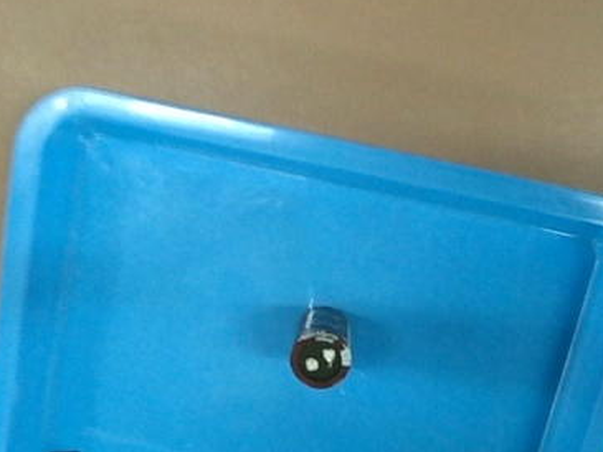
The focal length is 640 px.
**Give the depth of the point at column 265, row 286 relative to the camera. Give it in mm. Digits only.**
355

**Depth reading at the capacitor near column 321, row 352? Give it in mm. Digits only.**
310

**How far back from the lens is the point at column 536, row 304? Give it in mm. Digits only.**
347

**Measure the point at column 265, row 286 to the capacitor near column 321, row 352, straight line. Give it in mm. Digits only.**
61

